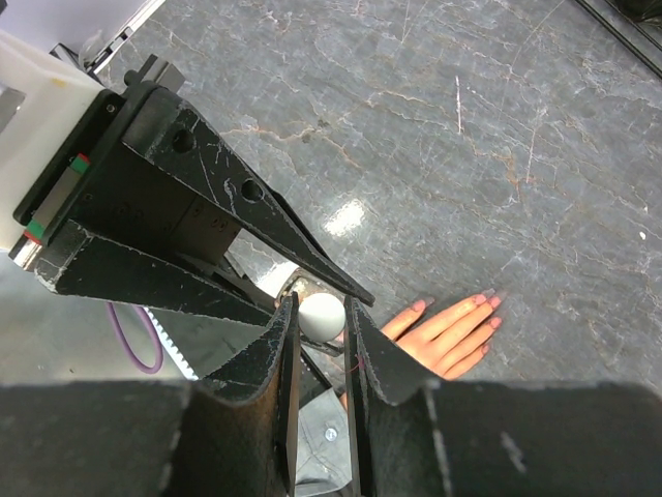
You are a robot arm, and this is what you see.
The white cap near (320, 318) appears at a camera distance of 126mm.
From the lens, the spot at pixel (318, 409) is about 418mm away.
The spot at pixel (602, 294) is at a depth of 409mm.
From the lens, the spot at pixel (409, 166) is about 456mm away.
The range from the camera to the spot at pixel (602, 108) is 421mm.
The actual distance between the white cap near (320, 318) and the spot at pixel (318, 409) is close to 326mm.
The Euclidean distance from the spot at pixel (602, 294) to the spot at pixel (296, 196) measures 343mm.
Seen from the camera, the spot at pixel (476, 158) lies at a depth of 442mm.
